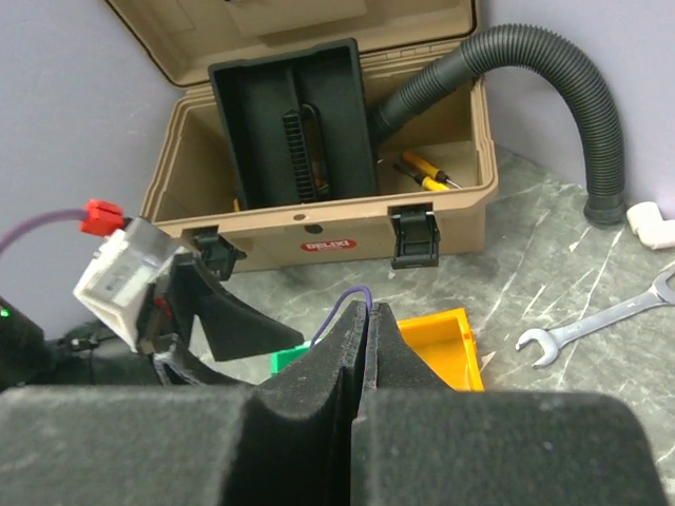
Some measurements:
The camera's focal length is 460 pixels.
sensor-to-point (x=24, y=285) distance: 70.3 cm
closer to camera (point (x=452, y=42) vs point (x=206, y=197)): point (x=452, y=42)
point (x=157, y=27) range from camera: 63.5 cm
